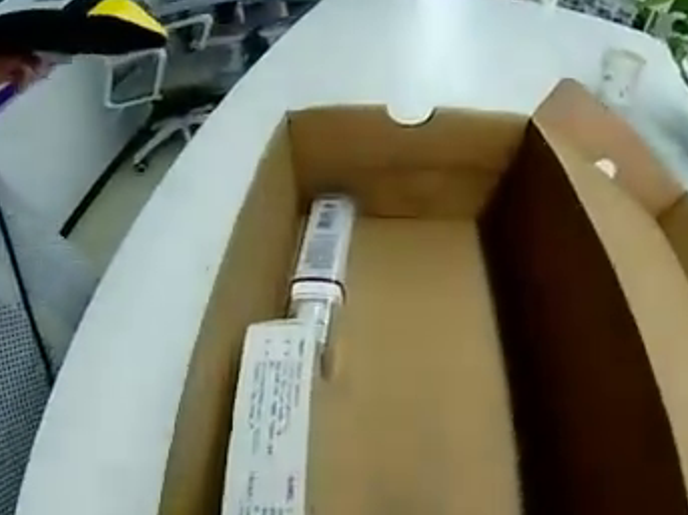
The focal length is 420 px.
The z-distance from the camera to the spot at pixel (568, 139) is 24.6 centimetres.
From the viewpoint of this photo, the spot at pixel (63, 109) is 150.1 centimetres away.
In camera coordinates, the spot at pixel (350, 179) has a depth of 27.7 centimetres.
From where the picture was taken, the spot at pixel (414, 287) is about 25.4 centimetres away.
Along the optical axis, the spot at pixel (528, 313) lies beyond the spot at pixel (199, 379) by 8.6 centimetres.
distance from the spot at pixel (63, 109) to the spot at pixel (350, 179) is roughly 186.4 centimetres
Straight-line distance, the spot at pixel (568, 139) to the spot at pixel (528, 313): 12.5 centimetres.
